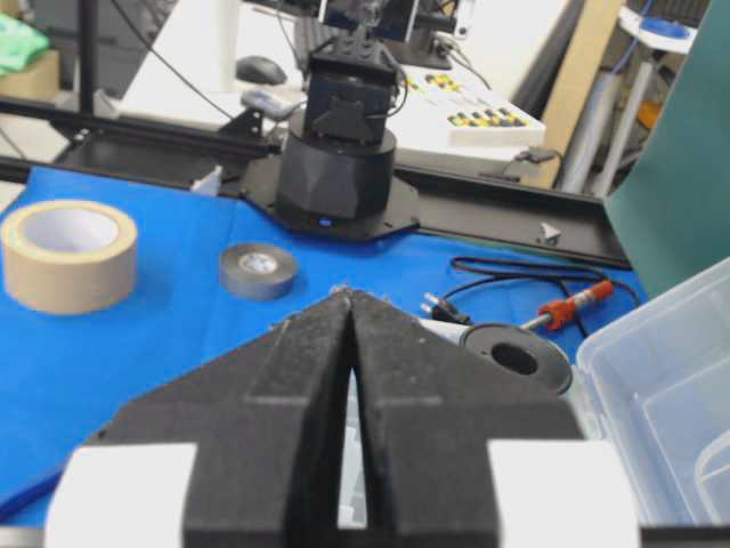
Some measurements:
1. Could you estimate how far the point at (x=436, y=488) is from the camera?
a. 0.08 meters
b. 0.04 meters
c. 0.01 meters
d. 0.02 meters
a.
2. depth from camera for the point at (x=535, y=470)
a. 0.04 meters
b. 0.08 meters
b.
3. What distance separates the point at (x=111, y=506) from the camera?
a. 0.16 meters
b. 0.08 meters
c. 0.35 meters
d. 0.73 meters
b.
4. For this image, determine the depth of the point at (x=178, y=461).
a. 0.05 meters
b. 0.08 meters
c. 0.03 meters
b.
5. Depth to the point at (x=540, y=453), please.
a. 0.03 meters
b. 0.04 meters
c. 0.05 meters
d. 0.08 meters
d.
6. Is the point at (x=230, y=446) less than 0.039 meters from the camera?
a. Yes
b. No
b.
